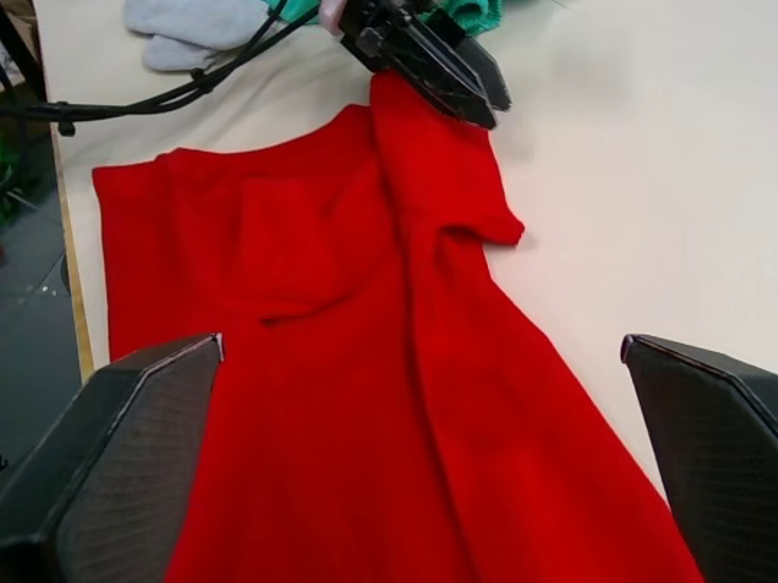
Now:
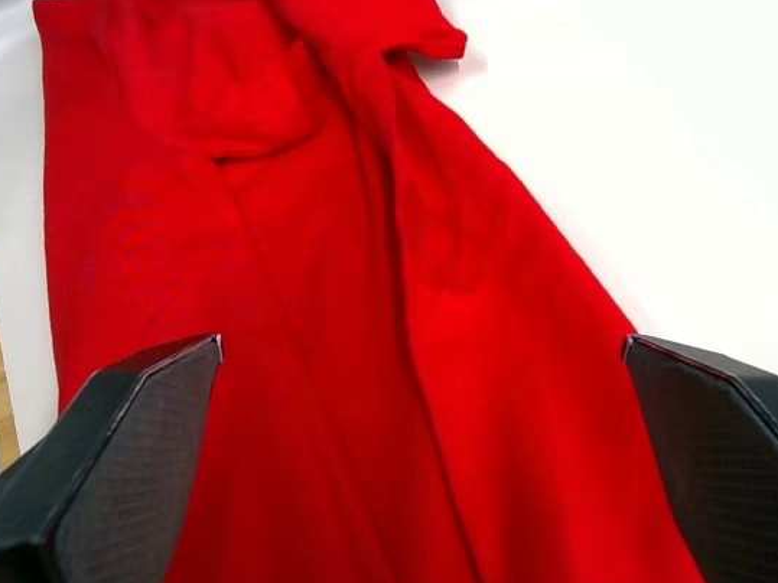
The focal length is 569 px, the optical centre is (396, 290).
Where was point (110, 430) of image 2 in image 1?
on the gripper
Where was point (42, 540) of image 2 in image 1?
on the gripper
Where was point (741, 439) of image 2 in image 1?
on the gripper
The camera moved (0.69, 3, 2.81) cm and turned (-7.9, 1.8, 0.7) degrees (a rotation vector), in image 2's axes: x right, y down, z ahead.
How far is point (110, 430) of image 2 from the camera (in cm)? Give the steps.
In image 1: it moves with the camera, so can't triangulate
Depth: about 6.3 cm
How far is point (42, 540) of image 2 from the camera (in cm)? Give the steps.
In image 1: it moves with the camera, so can't triangulate
Depth: about 5.2 cm
